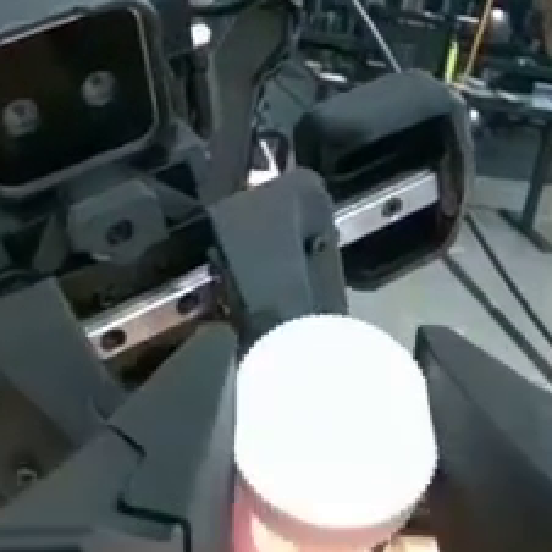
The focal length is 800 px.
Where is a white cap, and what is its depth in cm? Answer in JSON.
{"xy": [335, 435], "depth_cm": 8.9}
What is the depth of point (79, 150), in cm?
18.2
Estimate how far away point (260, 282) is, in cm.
16.7
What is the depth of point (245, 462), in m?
0.086
